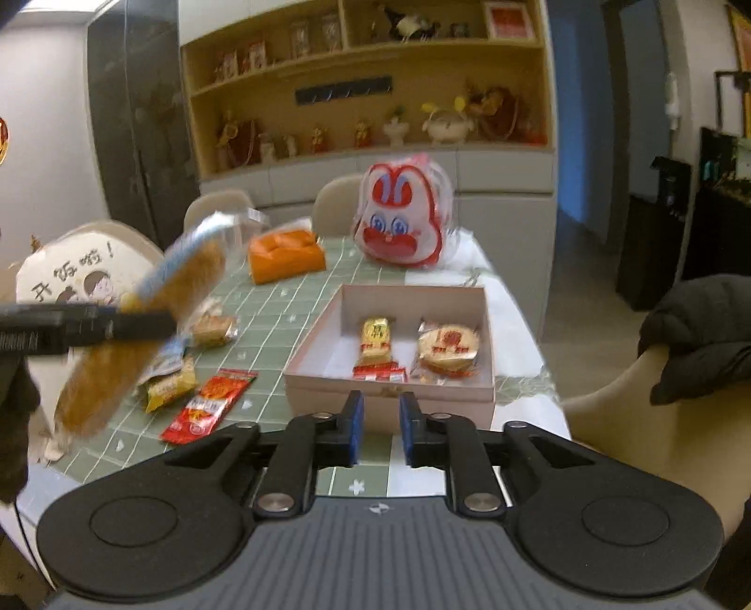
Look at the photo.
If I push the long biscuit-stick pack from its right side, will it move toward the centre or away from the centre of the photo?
away from the centre
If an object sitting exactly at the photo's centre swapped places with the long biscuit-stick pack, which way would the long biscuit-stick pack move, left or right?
right
